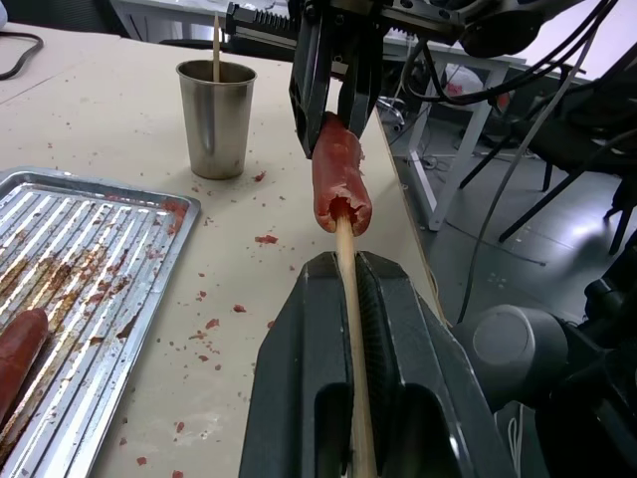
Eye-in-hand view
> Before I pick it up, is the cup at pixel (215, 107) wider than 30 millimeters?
Yes
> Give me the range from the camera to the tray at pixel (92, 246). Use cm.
About 24.1 centimeters
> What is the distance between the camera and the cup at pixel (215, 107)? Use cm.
About 30.0 centimeters
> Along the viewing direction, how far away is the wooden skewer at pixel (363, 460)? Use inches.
About 2.6 inches
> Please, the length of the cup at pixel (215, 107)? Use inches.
About 3.1 inches
